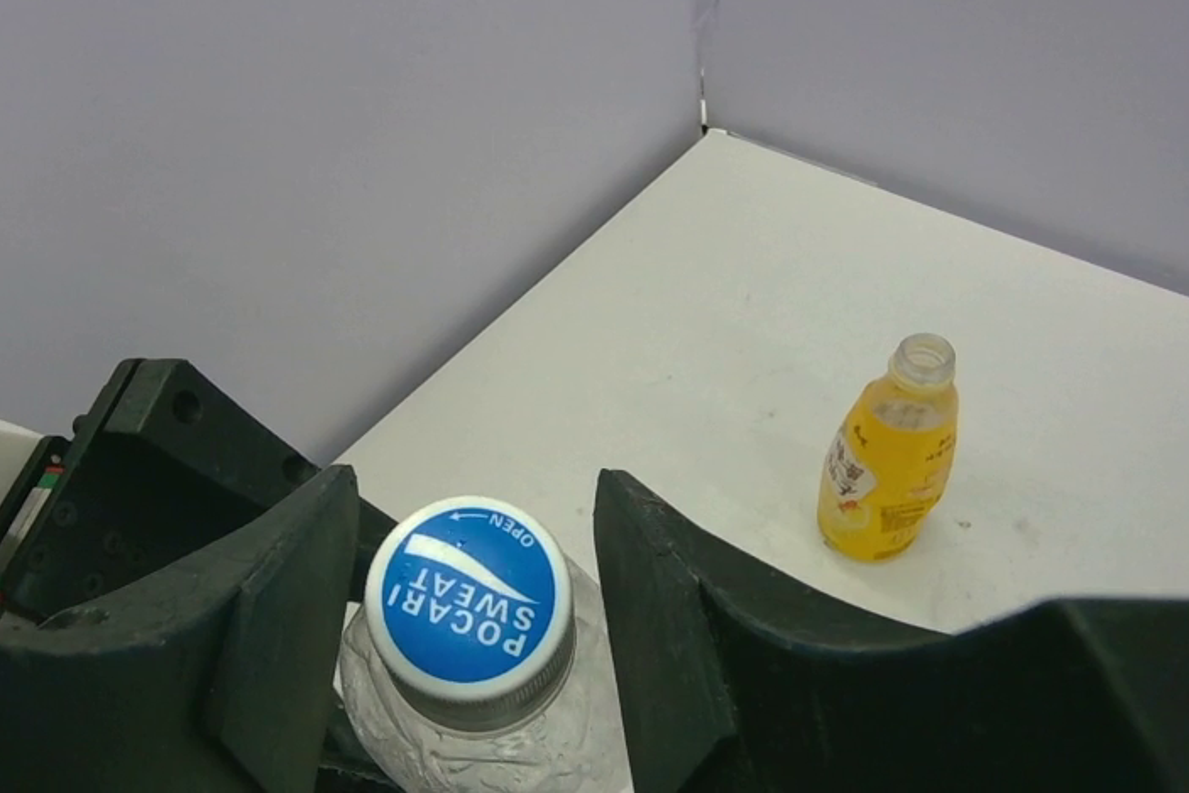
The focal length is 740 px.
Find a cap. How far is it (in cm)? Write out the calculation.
Pixel: (465, 589)
Opposite edges: (384, 664), (563, 562)
Span in the image = sqrt((563 - 384)^2 + (664 - 562)^2) = 206 px
Real span ≈ 3.0 cm
Depth = focal length * real span / span in the image = 740 * 3.0 / 206 = 10.8 cm
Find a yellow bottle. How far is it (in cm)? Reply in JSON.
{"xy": [895, 442], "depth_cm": 41.6}
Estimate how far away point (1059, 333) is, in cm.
59.5
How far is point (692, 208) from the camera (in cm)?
79.6
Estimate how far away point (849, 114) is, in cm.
71.7
